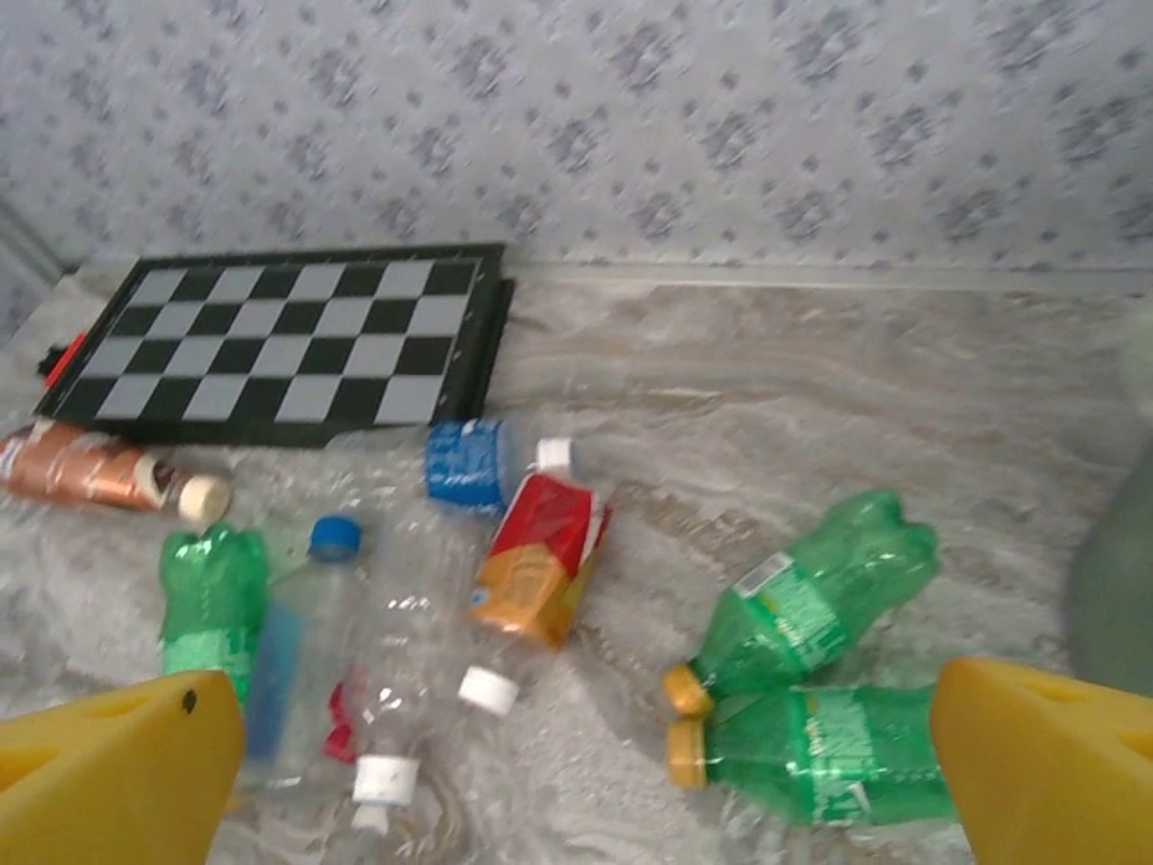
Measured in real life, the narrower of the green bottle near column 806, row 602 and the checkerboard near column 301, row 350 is the green bottle.
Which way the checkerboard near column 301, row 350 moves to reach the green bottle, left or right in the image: right.
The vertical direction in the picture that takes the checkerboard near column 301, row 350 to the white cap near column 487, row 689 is down.
